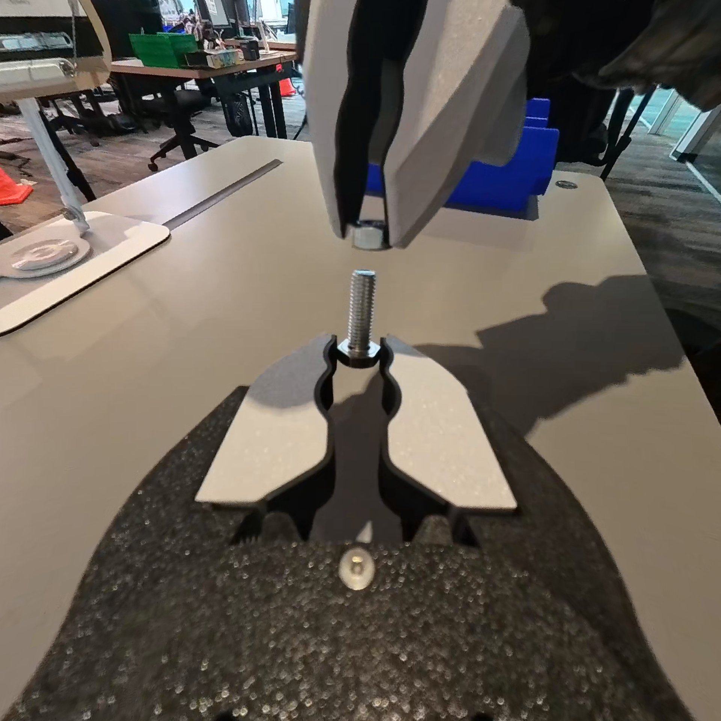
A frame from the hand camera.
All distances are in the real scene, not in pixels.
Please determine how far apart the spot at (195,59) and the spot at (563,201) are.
About 226.3 centimeters
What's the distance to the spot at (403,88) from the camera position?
About 8.1 centimeters
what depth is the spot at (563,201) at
About 47.8 centimeters
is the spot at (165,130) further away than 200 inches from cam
No
